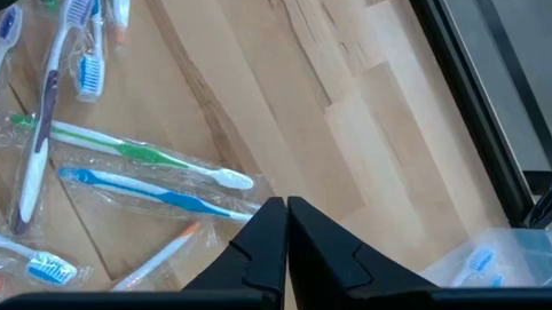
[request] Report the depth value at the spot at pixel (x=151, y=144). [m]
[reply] roughly 0.290 meters
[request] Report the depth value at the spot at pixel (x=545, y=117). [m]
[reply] roughly 1.615 meters
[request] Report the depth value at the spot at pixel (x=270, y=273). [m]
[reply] roughly 0.064 meters
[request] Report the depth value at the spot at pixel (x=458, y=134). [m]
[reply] roughly 0.384 meters
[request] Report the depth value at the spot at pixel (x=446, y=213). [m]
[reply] roughly 0.371 meters
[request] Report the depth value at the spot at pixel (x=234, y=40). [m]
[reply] roughly 0.318 meters
